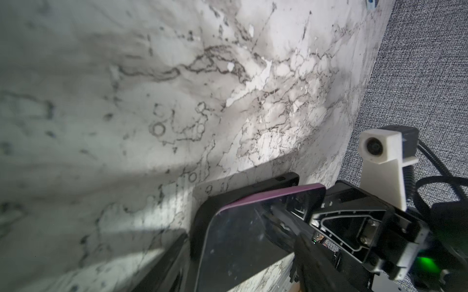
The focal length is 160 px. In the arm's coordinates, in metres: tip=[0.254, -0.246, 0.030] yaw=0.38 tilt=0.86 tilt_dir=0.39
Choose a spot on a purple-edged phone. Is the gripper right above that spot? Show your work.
Purple-edged phone: pixel (240, 240)
Spot straight below the gripper: (225, 232)
Gap right in the picture ≈ 0.012 m
Gap up in the picture ≈ -0.017 m
Picture right, in the arm's axes = (cos(yaw), sin(yaw)) = (cos(0.38), sin(0.38)) = (0.929, 0.371)
Picture up, in the arm's axes = (-sin(yaw), cos(yaw)) = (-0.371, 0.929)
Move = gap right × picture right + gap up × picture up = 0.012 × (0.929, 0.371) + (-0.017) × (-0.371, 0.929) = (0.017, -0.011) m
Goal = tip + move = (0.254, -0.246) + (0.017, -0.011) = (0.271, -0.257) m
Distance to move = √(0.017² + (-0.011)²) = 0.02025 m
Lined up (within 0.02 m)? 0.02025 ≥ 0.02, so no
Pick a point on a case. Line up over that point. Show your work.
Case: pixel (253, 189)
Spot straight below the gripper: (225, 232)
Gap right in the picture ≈ 0.037 m
Gap up in the picture ≈ 0.004 m
Picture right, in the arm's axes = (cos(yaw), sin(yaw)) = (cos(0.38), sin(0.38)) = (0.929, 0.371)
Picture up, in the arm's axes = (-sin(yaw), cos(yaw)) = (-0.371, 0.929)
Move = gap right × picture right + gap up × picture up = 0.037 × (0.929, 0.371) + 0.004 × (-0.371, 0.929) = (0.033, 0.017) m
Goal = tip + move = (0.254, -0.246) + (0.033, 0.017) = (0.287, -0.229) m
Distance to move = √(0.033² + 0.017²) = 0.037 m
Lined up to begin with (within 0.02 m)? 0.037 ≥ 0.02, so no
